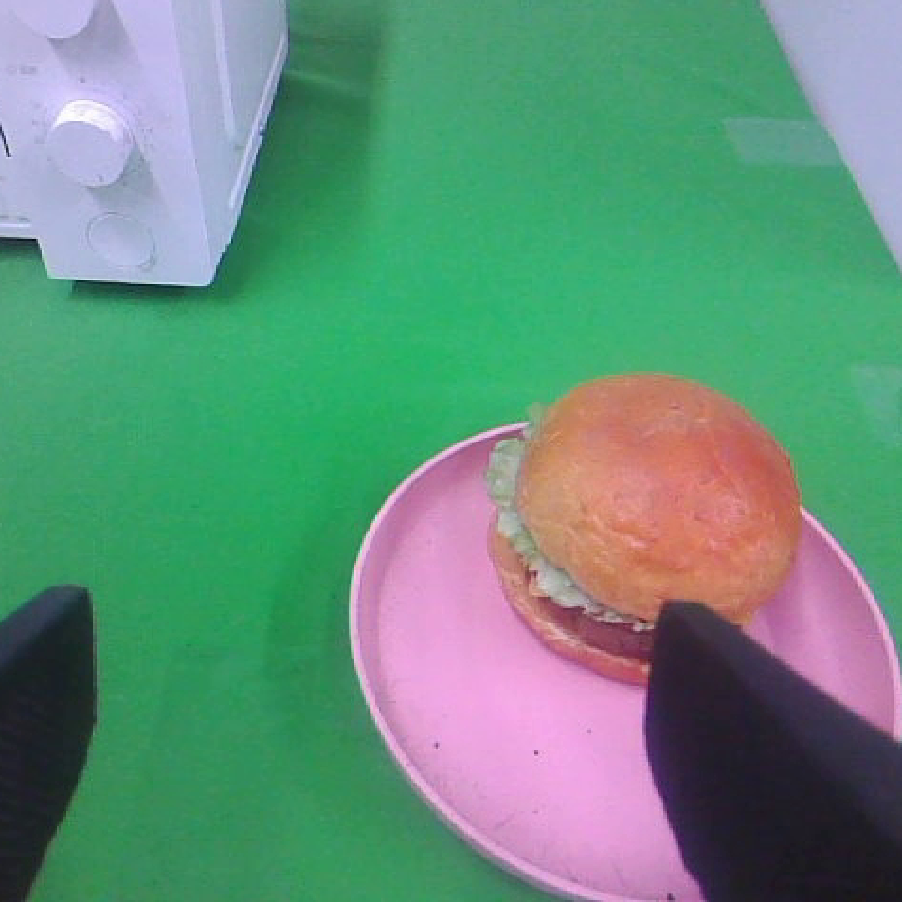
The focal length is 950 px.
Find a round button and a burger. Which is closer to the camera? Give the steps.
Round button: pixel (88, 144), depth ~ 44.0 cm
Burger: pixel (643, 495), depth ~ 33.8 cm
Comparison: 33.8 < 44.0
Closer: burger
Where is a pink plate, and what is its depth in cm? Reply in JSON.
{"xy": [518, 741], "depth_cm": 36.7}
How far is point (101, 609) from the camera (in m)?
0.405
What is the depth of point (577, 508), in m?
0.345
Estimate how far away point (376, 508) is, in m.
0.442
